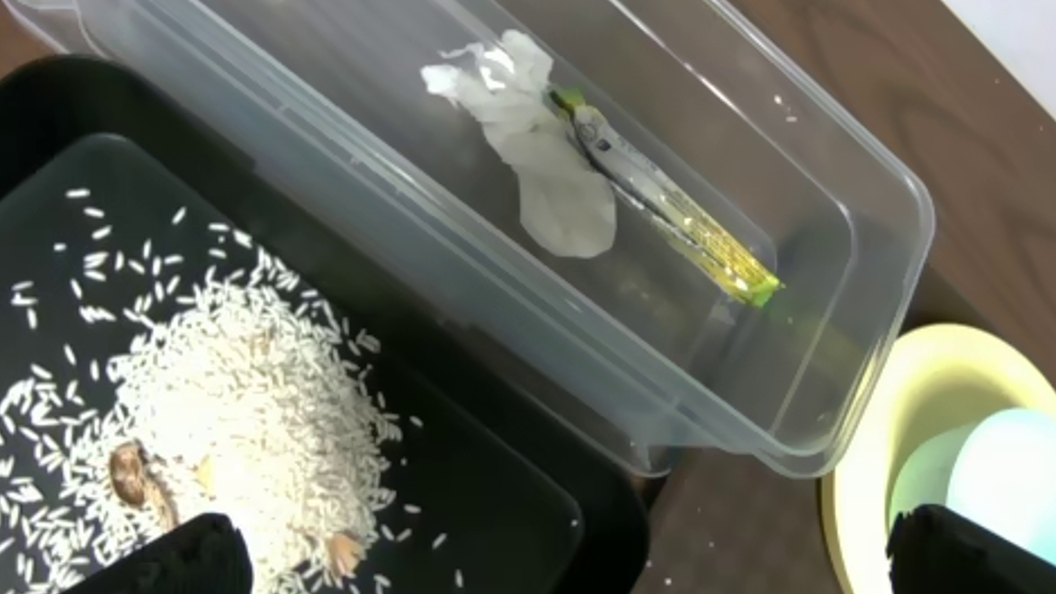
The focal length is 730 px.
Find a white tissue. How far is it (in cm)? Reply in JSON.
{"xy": [548, 154], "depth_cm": 29.7}
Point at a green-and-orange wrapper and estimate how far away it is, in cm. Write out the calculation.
Position in the image: (683, 223)
Opposite edges: (552, 99), (767, 300)
Size in the image = √((767 - 552)² + (300 - 99)²) = 294 px
Actual size ≈ 13.1 cm
Depth = focal length · actual size / size in the image = 730 · 13.1 / 294 = 32.5 cm
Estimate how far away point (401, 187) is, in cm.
20.7
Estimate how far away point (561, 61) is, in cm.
34.7
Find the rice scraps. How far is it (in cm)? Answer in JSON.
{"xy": [244, 426], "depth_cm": 26.2}
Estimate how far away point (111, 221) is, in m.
0.263
